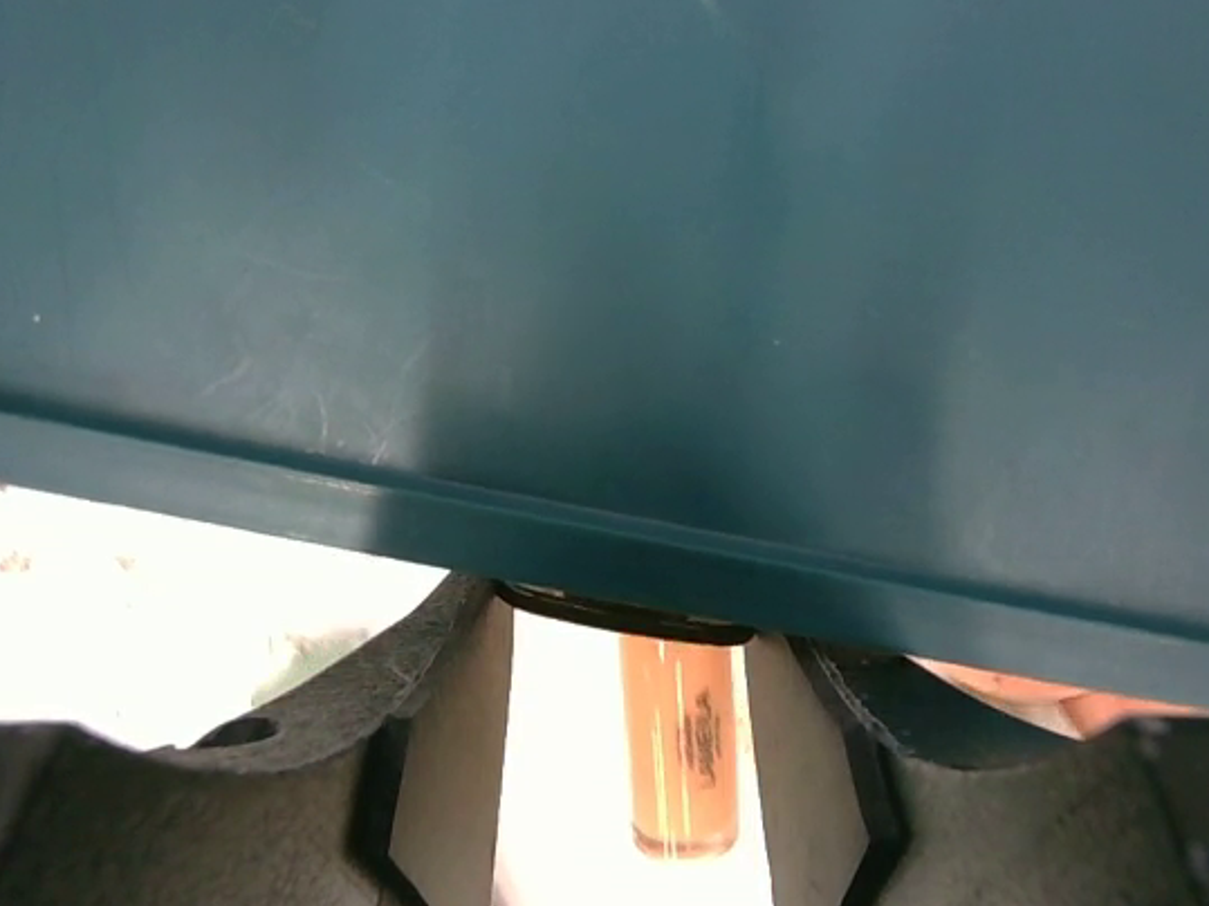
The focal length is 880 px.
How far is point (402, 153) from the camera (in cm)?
9.1
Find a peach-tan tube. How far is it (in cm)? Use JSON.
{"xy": [674, 680], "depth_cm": 23.5}
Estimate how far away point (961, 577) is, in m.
0.098
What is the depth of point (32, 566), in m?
0.261
